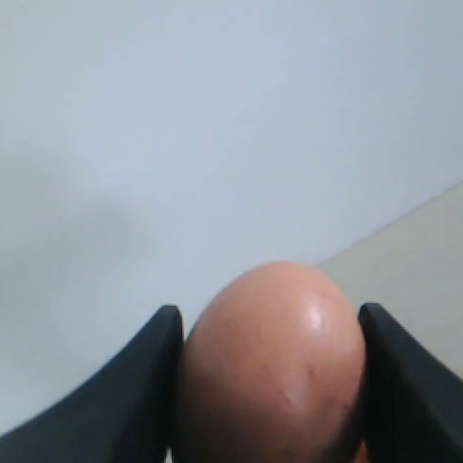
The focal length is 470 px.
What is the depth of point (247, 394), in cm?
8.5
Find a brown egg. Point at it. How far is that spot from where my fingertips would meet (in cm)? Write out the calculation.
Where the fingertips would meet: at (270, 337), depth ~ 12.0 cm
Brown egg: at (268, 386), depth ~ 8.5 cm
Forward = object depth - fingertip depth = 8.5 - 12.0 = -3.5 cm
Right of the fingertips ~ 0.0 cm
Down from the fingertips ~ -0.1 cm
Total distance = sqrt(forward**2 + right**2 + down**2) = sqrt((-3.5)**2 + 0.0**2 + (-0.1)**2) = 3.5 cm
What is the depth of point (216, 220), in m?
0.50
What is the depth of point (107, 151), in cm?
45.0
